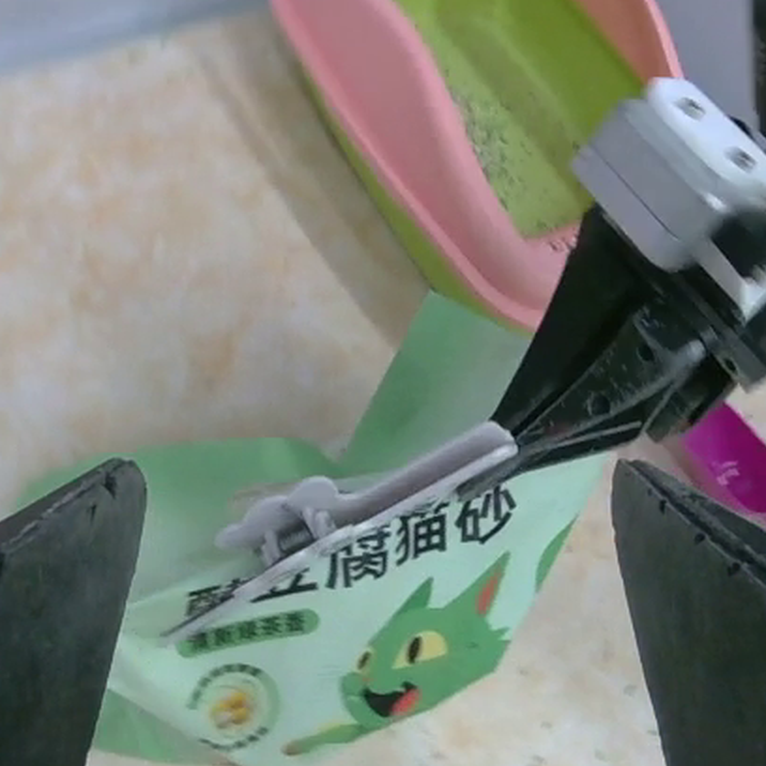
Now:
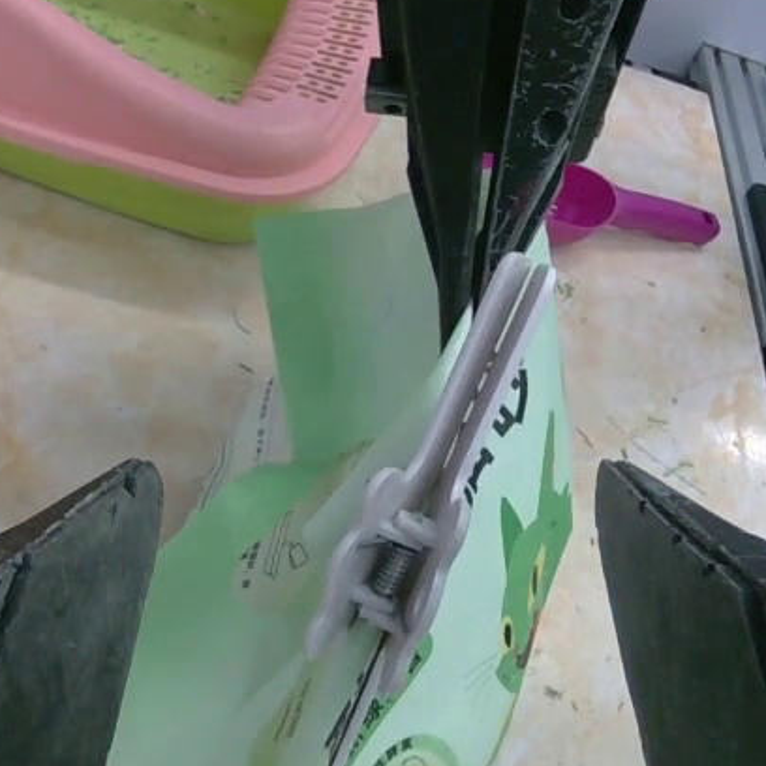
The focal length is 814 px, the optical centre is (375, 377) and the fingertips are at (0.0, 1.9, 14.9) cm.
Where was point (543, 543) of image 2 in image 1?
[440, 628]
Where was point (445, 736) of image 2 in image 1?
[283, 692]
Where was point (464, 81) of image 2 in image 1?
[566, 341]
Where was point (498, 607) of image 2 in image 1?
[365, 637]
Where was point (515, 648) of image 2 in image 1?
[366, 679]
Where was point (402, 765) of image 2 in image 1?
[243, 681]
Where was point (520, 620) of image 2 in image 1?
[382, 666]
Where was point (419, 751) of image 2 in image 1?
[259, 684]
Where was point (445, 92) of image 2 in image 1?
[553, 339]
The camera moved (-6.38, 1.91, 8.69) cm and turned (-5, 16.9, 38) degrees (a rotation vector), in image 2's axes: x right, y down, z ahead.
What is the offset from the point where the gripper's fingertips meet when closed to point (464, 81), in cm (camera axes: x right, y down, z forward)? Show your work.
In image 1: (566, 341)
Lens distortion: small
Corrected for the turn = (566, 341) rotated by (5, -16.9, -38) degrees = (255, 242)
Parallax in x = 255 - 464 = -209 px
Pixels from centre = 255 - 375 = -120 px
Depth = (focal length · move right - pixels from centre · move ahead) / parallax = (814 · (-6.38) - (-120) · 8.69) / (-209) = (-5193.32 - (-1042.8)) / (-209) = -4150.52 / (-209) = 19.9 cm
Right of the camera = (x - centre x) · depth / focal length = (464 - 375) · 19.9 / 814 = 2.2 cm
Down from the camera = (y - centre y) · depth / focal length = (81 - 377) · 19.9 / 814 = -7.2 cm
Offset = (right, down, depth) - fingertips = (2.2, -7.2, 19.9) - (0.0, 1.9, 14.9) = (2.2, -9.1, 5.0) cm
Would the fingertips close on that exact spot? no
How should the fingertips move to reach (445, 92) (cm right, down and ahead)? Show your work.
In image 1: (553, 339)
Lens distortion: small
Corrected for the turn = (553, 339) rotated by (5, -16.9, -38) degrees = (244, 248)
Parallax in x = 244 - 445 = -201 px
Pixels from centre = 244 - 375 = -131 px
Depth = (focal length · move right - pixels from centre · move ahead) / parallax = (814 · (-6.38) - (-131) · 8.69) / (-201) = (-5193.32 - (-1138.39)) / (-201) = -4054.93 / (-201) = 20.2 cm
Right of the camera = (x - centre x) · depth / focal length = (445 - 375) · 20.2 / 814 = 1.7 cm
Down from the camera = (y - centre y) · depth / focal length = (92 - 377) · 20.2 / 814 = -7.1 cm
Offset = (right, down, depth) - fingertips = (1.7, -7.1, 20.2) - (0.0, 1.9, 14.9) = (1.7, -9.0, 5.3) cm
Would the fingertips close on that exact spot? no
